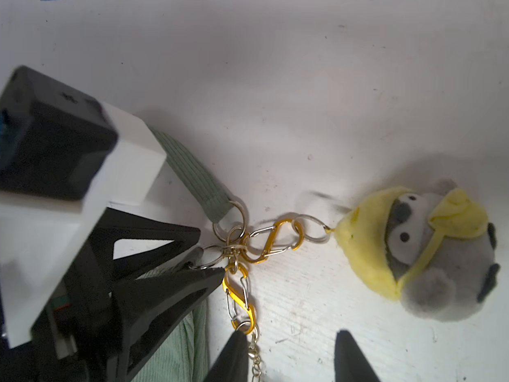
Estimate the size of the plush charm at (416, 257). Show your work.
Actual span ≈ 6.3 cm
Edge pixels: (383, 295), (470, 199)
Span in pixels = √((470 - 383)² + (295 - 199)²) = 130 px
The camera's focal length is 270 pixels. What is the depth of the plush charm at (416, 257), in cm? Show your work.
Depth = focal length × actual span / span in pixels = 270 × 6.3 / 130 = 13.1 cm
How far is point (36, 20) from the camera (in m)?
0.285
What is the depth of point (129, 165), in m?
0.092
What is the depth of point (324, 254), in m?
0.198
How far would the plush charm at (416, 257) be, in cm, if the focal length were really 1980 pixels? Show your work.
Depth = focal length × actual span / span in pixels = 1980 × 6.3 / 130 = 96.0 cm
